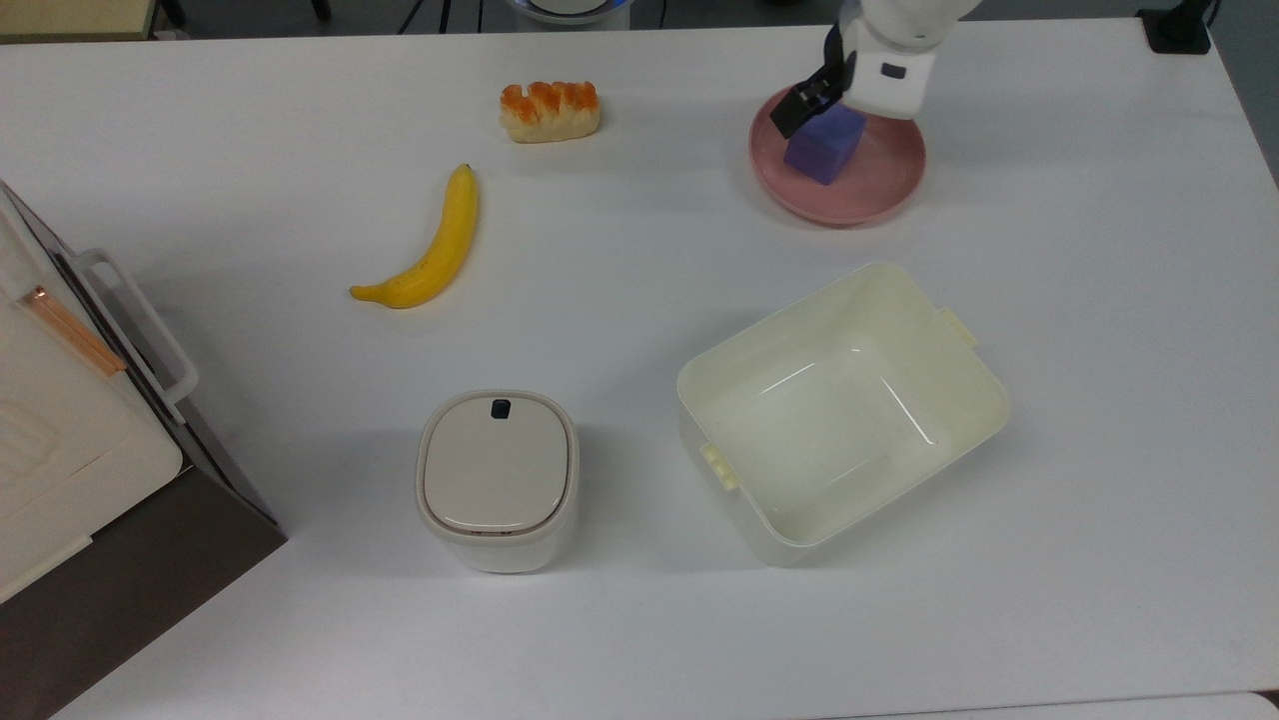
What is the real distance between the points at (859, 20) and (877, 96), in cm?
6.4
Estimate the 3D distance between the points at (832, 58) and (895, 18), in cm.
10.7
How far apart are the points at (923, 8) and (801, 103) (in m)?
0.176
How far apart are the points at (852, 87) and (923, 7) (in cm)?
8.7
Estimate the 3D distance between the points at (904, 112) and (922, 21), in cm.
8.0
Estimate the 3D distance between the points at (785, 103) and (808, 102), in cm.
2.9
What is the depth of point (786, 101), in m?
0.861
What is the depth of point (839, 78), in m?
0.828
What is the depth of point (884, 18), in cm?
72.2
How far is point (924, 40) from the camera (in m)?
0.732
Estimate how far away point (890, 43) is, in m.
0.739
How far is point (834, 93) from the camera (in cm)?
87.1
